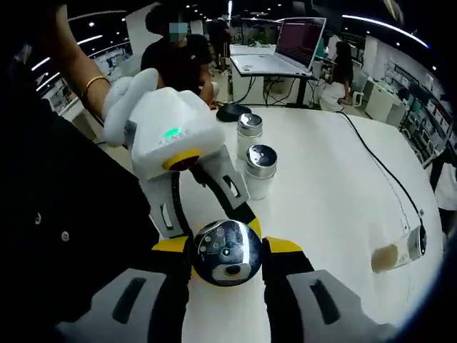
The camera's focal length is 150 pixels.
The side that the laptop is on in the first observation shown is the right.
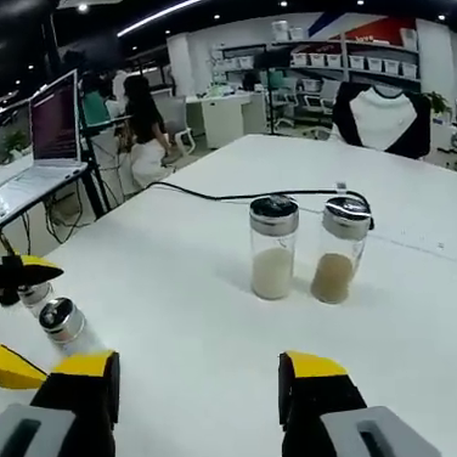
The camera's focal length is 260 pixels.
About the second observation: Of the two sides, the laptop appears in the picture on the left.
